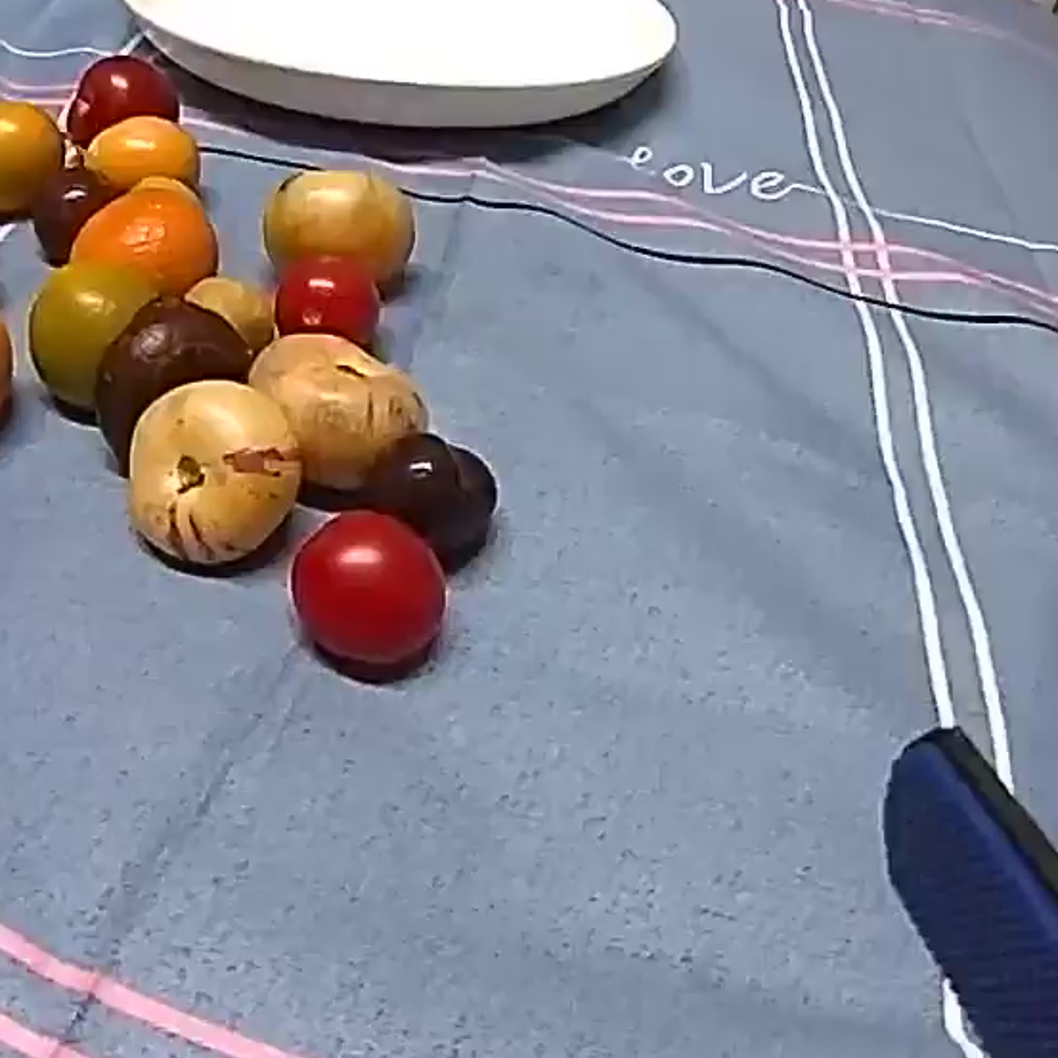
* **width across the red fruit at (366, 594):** 32 mm
